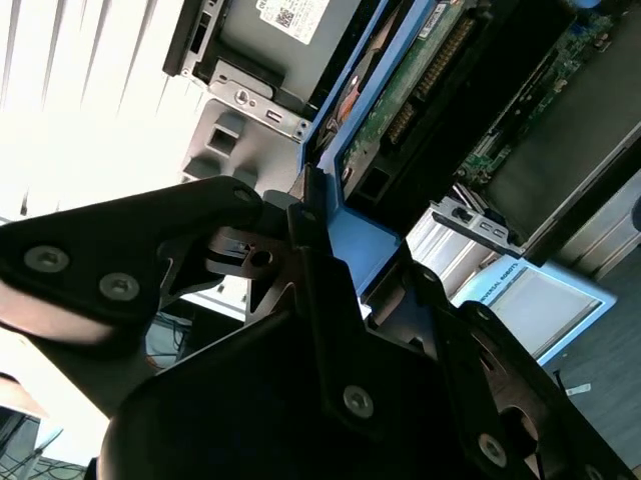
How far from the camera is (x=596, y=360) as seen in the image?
1875mm

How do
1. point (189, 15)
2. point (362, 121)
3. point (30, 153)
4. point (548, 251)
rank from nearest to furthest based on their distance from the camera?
point (362, 121) < point (189, 15) < point (548, 251) < point (30, 153)

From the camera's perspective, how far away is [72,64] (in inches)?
16.79

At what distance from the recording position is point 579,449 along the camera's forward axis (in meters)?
0.086

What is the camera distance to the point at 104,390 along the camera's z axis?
64mm

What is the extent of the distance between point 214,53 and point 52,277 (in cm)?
25.0

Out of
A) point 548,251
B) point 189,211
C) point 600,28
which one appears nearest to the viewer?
point 189,211

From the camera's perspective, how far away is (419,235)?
54.7 cm

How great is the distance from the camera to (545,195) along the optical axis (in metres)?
0.370

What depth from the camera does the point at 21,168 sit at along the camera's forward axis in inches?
19.27

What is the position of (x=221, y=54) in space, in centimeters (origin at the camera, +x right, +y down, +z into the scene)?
(-6.8, -12.8, 27.5)

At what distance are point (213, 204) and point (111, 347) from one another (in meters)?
0.043

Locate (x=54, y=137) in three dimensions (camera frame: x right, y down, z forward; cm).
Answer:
(-31.7, -12.0, 46.9)

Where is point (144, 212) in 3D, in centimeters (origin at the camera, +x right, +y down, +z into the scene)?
(-3.8, -0.6, 8.6)

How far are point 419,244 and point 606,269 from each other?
11.33 inches

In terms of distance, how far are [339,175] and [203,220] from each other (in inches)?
2.68

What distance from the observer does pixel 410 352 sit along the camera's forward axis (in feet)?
0.290

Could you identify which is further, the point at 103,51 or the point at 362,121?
the point at 103,51

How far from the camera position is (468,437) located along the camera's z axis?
7.0 centimetres

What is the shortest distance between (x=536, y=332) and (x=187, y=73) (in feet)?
1.958

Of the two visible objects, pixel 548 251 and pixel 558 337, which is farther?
pixel 558 337

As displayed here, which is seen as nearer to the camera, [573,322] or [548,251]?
[548,251]

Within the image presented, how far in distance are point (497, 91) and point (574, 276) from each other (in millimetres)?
543
